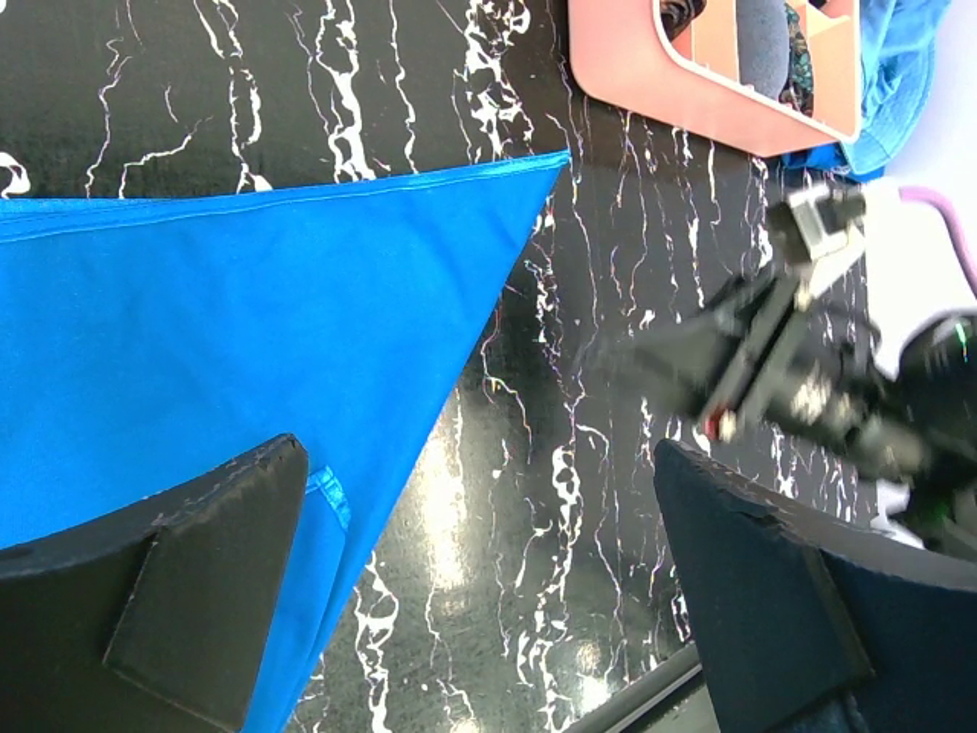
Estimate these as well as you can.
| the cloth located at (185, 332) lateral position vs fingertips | left 139 millimetres |
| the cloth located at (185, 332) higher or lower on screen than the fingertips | higher |
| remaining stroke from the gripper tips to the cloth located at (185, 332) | 107 millimetres |
